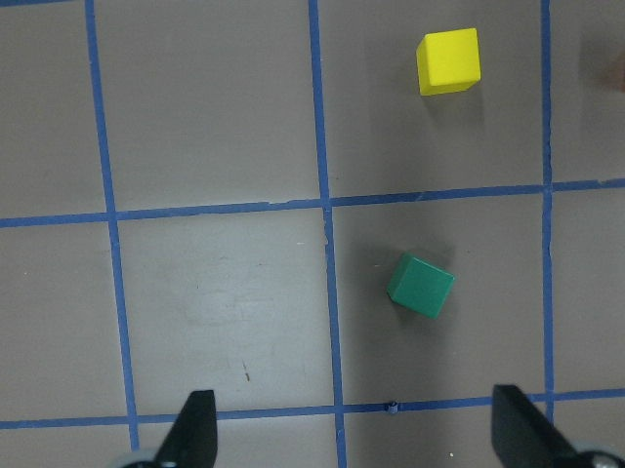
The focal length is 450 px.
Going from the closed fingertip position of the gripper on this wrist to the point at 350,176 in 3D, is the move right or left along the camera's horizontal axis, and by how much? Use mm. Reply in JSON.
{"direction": "right", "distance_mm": 26}

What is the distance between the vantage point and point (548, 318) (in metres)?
0.505

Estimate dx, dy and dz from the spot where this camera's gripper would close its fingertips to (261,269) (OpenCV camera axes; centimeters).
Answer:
(-7.3, -2.0, 34.6)

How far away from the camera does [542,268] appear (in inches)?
19.68

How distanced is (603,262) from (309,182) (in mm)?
336

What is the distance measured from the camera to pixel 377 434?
52.3 cm

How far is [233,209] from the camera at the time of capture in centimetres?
50.0

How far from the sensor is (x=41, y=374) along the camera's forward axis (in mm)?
524

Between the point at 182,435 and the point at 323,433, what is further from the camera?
the point at 323,433

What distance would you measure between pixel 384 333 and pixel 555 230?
0.219 meters

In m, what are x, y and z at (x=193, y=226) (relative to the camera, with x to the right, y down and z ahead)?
(-0.135, -0.010, 0.503)

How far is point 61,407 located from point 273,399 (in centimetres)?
25.0

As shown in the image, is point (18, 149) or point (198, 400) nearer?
point (198, 400)

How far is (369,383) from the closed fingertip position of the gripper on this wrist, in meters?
0.377

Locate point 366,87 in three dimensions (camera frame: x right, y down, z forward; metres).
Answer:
(0.055, -0.159, 0.484)

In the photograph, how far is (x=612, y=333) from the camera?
506mm

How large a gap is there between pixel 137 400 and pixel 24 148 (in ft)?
1.017

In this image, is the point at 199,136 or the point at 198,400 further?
the point at 199,136

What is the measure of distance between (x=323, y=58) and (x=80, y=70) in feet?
0.861

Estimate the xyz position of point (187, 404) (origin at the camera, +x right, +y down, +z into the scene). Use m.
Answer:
(-0.038, 0.050, 0.136)

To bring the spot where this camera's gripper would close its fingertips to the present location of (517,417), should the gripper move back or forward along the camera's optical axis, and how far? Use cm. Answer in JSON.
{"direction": "back", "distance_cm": 3.4}

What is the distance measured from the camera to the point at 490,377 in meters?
0.513

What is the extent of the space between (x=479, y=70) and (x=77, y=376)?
0.547m

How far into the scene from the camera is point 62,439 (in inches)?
20.90

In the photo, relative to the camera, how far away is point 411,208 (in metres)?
0.496
